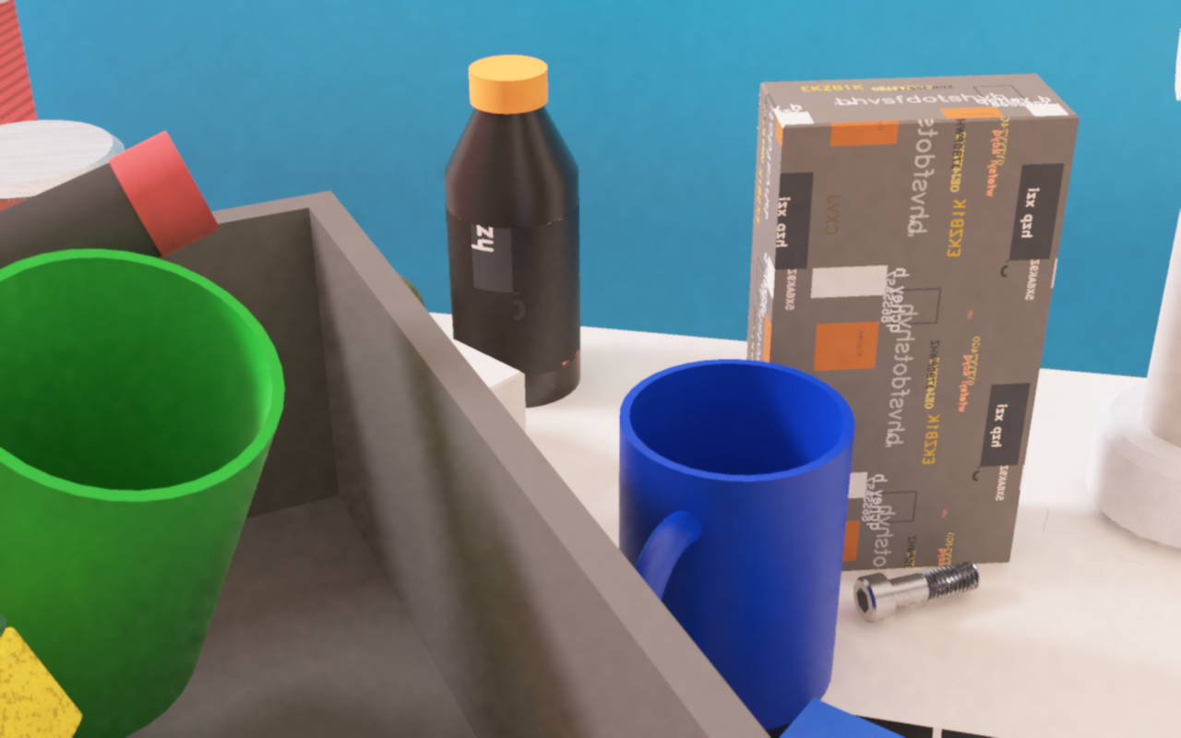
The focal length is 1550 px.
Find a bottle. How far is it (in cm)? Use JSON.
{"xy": [516, 231], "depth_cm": 60.1}
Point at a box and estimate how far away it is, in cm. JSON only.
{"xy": [915, 291], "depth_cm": 49.0}
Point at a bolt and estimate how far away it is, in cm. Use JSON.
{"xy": [911, 589], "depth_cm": 51.7}
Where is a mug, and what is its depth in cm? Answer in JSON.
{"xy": [742, 527], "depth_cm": 43.5}
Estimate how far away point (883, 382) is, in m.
0.506
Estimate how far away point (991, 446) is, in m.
0.522
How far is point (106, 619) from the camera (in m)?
0.377
